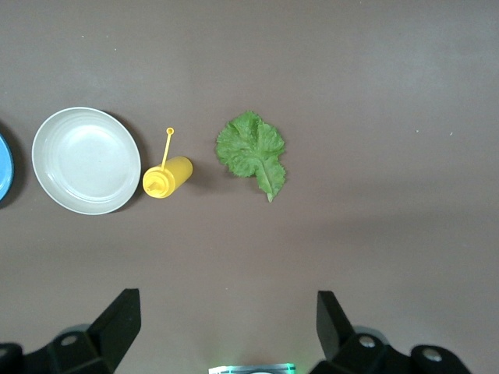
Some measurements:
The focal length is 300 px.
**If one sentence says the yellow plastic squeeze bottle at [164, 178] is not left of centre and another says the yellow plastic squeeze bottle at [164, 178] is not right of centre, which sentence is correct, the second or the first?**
the second

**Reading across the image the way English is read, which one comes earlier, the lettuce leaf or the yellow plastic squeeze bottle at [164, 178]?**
the yellow plastic squeeze bottle

